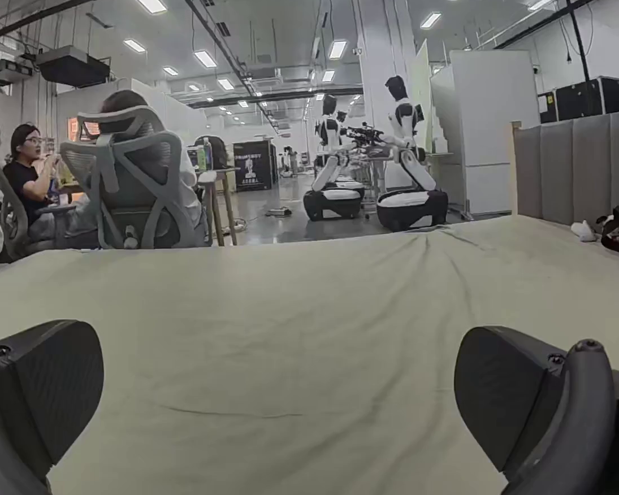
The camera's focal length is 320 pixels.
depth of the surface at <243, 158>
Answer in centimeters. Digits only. 708.1
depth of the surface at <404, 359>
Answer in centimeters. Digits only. 43.1
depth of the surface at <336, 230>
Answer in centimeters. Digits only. 343.6
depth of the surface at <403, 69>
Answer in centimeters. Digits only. 529.1
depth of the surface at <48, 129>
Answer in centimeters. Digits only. 518.0
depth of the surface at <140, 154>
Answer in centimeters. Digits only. 101.0
